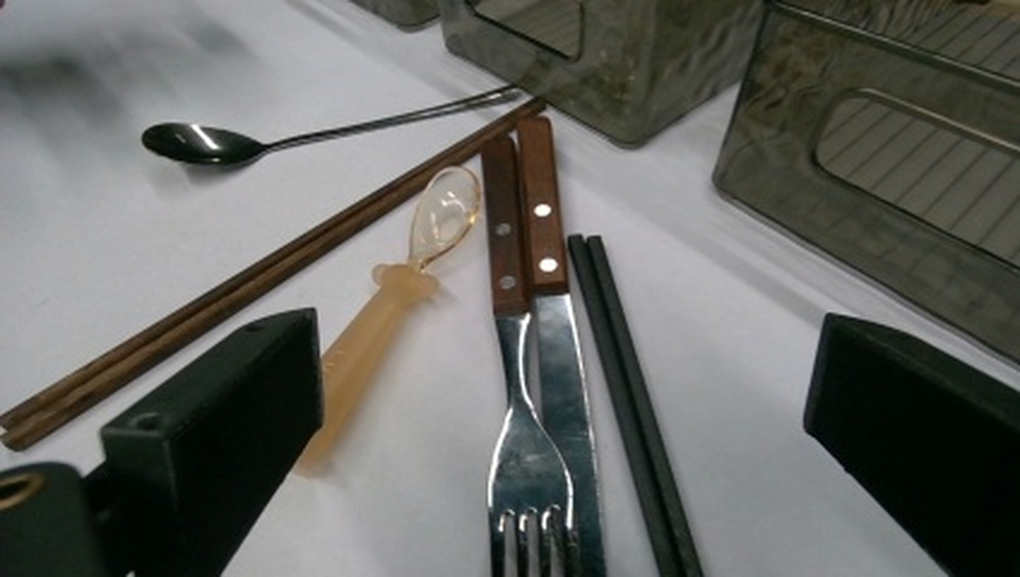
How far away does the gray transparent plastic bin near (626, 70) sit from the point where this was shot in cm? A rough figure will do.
22 cm

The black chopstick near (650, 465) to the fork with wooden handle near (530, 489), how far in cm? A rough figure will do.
4 cm

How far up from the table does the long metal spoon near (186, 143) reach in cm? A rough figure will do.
2 cm

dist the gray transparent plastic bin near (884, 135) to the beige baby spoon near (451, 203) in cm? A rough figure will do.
19 cm

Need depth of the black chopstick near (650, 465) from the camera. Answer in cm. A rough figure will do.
15 cm

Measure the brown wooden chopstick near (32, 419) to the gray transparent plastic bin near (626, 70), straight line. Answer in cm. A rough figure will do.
25 cm

